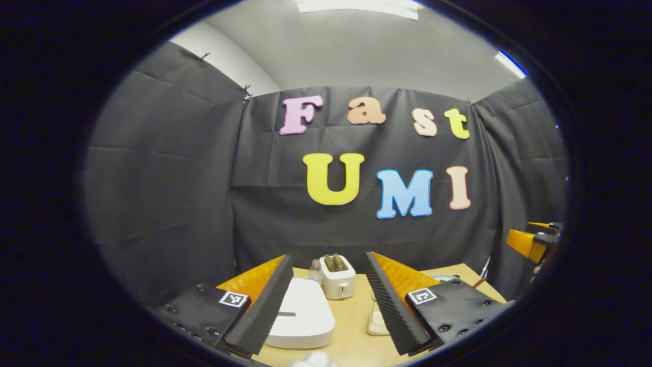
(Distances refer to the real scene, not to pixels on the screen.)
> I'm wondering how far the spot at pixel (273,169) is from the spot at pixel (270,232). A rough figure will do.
47 centimetres.
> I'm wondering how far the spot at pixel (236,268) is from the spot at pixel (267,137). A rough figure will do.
115 centimetres.
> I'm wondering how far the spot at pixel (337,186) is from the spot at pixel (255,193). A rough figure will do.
55 centimetres.
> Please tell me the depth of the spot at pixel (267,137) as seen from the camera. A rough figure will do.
105 centimetres.
